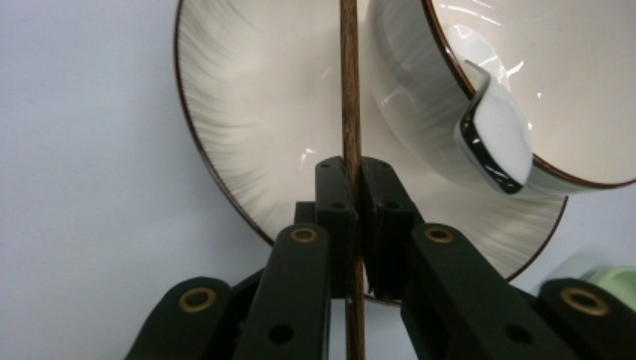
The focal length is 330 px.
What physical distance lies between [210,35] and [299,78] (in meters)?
0.041

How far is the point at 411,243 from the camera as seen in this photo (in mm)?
74

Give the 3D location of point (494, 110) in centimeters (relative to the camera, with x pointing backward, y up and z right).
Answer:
(-6.3, 1.4, 3.4)

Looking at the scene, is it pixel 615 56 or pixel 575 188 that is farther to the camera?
pixel 615 56

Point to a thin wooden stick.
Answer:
(348, 98)

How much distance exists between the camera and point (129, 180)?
0.120m

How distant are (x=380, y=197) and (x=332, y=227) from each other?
15mm

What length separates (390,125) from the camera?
117 millimetres

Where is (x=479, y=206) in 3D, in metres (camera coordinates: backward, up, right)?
(-0.148, -0.012, 0.073)

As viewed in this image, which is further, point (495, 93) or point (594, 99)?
point (594, 99)

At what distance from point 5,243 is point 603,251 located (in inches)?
11.29

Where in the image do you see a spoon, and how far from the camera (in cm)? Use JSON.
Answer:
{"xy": [497, 135], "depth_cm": 5.9}

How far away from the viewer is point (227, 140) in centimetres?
11.8

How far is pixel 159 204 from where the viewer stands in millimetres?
122

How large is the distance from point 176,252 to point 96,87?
0.071 m

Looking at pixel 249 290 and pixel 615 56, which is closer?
pixel 249 290

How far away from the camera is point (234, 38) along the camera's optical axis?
13.2 centimetres

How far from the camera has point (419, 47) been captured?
85 millimetres

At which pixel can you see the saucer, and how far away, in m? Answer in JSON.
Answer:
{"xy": [248, 105], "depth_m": 0.131}

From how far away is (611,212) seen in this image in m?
0.202
